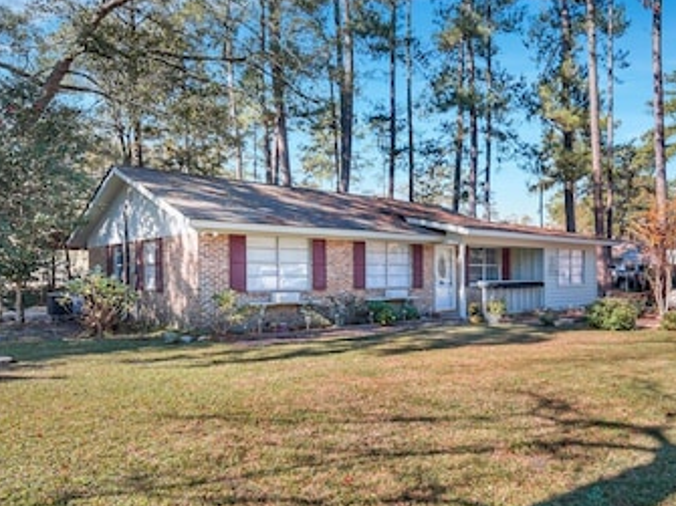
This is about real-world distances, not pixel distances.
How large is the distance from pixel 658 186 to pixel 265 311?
12.6m

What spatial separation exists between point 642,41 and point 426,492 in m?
26.0

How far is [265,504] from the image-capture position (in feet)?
12.2

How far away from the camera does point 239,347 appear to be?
35.4ft

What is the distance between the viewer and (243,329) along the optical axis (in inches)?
521

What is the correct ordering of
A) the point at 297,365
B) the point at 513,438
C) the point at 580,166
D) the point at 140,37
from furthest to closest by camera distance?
the point at 580,166, the point at 140,37, the point at 297,365, the point at 513,438

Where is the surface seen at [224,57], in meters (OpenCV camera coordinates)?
(-3.31, -5.92, 18.41)

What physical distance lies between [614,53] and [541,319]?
16981mm

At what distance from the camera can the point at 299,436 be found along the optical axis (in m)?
5.11

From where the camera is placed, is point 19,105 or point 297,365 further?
point 19,105

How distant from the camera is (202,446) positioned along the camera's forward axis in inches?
194

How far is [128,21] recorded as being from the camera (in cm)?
1818

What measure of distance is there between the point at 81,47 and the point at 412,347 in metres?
12.3

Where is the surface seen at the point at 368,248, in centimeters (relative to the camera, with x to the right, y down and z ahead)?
(92, -7, 1567)

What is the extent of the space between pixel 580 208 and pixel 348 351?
48672mm

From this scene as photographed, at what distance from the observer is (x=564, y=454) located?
14.4ft

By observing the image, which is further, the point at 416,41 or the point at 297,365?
the point at 416,41

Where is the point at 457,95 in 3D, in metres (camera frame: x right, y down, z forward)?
(5.16, -6.59, 23.97)

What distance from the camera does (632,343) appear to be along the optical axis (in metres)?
10.1

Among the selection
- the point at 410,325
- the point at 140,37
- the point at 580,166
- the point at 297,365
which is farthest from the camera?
the point at 580,166

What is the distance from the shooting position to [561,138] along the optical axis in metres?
24.5

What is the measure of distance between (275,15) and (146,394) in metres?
14.4
